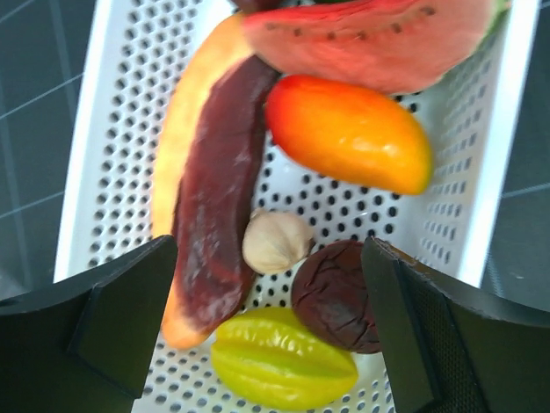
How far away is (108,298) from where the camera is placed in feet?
0.289

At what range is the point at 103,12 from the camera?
0.723ft

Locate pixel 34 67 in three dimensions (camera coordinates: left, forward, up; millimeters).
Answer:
(257, 362, 149)

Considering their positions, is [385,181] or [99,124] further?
[99,124]

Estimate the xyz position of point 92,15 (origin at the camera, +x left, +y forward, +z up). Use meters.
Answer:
(0.181, 0.336, 0.189)

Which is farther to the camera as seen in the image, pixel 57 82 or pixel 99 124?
pixel 57 82

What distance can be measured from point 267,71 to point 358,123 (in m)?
0.086

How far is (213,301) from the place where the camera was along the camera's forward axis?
0.811 ft

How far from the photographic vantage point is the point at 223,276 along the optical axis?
0.246 metres

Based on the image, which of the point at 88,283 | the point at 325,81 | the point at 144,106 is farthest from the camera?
the point at 144,106

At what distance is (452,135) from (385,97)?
0.147 feet

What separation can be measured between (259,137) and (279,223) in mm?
67

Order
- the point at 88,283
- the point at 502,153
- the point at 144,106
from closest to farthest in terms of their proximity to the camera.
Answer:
the point at 88,283
the point at 502,153
the point at 144,106

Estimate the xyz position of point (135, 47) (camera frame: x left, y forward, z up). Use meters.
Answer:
(0.098, 0.239, 0.111)

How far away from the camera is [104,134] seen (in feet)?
0.723

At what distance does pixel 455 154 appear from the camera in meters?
0.190

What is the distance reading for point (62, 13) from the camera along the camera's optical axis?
350 mm

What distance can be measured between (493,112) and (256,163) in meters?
0.147

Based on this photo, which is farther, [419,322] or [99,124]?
[99,124]

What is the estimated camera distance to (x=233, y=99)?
0.249 meters

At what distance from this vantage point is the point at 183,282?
0.255 metres

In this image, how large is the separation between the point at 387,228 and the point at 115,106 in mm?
199

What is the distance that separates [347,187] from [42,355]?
20.6 centimetres
